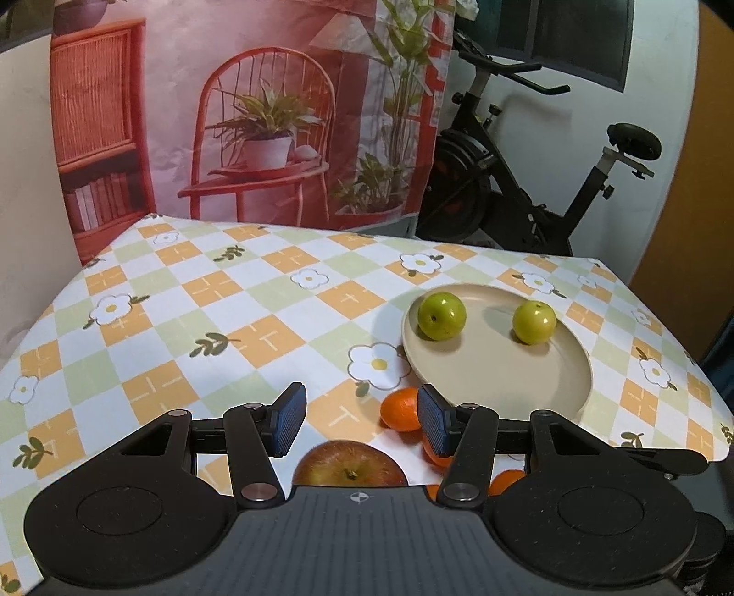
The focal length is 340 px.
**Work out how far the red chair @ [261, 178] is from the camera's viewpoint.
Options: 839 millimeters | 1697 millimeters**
839 millimeters

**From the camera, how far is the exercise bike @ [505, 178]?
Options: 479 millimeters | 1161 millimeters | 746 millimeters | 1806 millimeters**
1161 millimeters

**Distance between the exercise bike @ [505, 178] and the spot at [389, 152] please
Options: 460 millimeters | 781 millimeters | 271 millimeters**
460 millimeters

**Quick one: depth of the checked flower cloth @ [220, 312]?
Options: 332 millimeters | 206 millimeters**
332 millimeters

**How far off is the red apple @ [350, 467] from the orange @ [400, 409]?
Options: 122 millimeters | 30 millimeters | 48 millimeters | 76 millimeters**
76 millimeters

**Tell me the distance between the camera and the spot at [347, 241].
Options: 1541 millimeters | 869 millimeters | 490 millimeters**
490 millimeters

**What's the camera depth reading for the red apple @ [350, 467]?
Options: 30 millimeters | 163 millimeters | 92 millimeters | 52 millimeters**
163 millimeters

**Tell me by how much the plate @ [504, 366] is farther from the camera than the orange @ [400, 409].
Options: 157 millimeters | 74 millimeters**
74 millimeters

